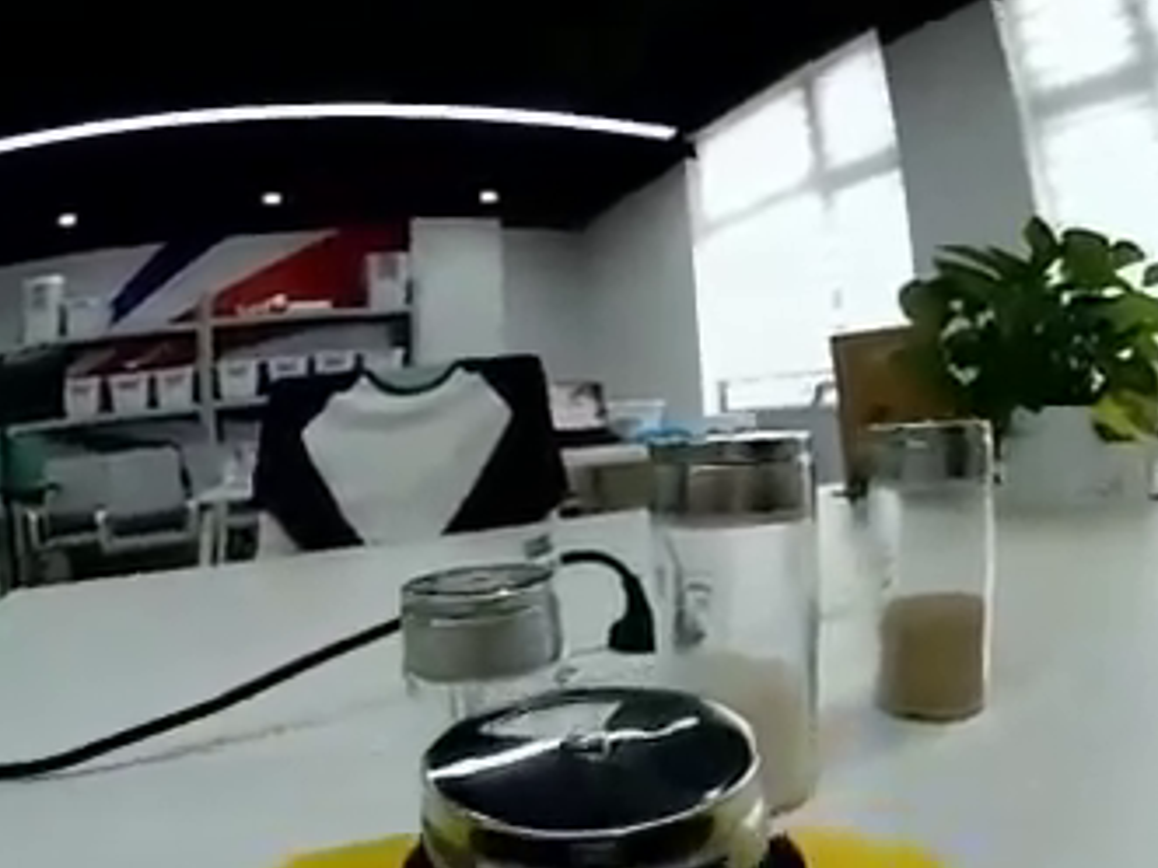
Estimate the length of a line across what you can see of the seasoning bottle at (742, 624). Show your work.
Physical span ≈ 4.9 cm
Opposite edges: (662, 629), (815, 621)
Span in pixels = √((815 − 662)² + (629 − 621)²) = 153 px
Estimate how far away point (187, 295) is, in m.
4.284
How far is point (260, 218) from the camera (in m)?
4.461
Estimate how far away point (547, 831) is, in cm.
8.5
